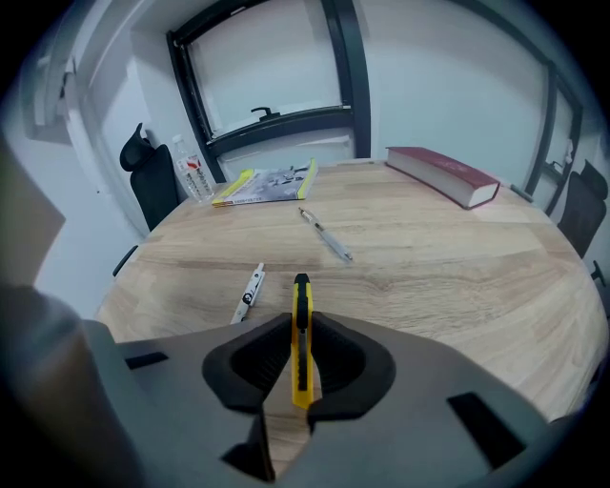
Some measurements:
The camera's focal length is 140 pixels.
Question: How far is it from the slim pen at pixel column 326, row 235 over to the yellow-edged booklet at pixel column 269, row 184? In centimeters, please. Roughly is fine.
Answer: I get 24 centimeters.

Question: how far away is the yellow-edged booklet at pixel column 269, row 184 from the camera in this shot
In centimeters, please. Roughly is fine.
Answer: Maybe 35 centimeters.

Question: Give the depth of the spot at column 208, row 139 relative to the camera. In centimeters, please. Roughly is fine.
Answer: Approximately 70 centimeters.

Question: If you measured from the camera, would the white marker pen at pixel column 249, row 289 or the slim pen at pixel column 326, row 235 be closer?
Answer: That's the white marker pen.

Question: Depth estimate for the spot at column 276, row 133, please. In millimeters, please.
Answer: 669 millimeters, roughly.

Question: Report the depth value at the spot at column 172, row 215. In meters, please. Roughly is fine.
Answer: Its depth is about 0.42 meters.

